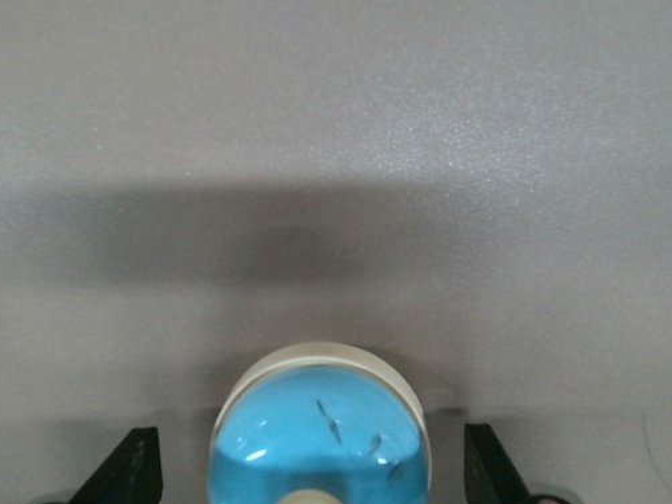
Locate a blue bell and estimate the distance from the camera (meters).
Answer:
(320,467), 0.121 meters

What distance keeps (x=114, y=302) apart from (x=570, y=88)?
14.5 centimetres

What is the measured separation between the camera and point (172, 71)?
14.6cm

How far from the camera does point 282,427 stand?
123 mm

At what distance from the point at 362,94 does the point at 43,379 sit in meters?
0.128

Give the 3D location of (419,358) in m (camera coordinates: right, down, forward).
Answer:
(0.024, 0.031, 0.151)

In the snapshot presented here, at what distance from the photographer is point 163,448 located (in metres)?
0.158

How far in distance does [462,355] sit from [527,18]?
0.316 ft

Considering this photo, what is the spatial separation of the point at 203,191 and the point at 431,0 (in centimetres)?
8.3

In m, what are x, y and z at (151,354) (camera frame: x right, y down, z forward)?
(-0.055, 0.030, 0.155)

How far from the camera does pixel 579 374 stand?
0.490 feet

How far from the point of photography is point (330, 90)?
0.473ft

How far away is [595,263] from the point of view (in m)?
0.146

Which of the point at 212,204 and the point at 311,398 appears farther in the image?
the point at 212,204

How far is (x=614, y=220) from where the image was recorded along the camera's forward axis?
0.144 meters

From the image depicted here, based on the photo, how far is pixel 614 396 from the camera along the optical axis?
149 millimetres

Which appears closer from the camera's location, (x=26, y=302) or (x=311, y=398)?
(x=311, y=398)
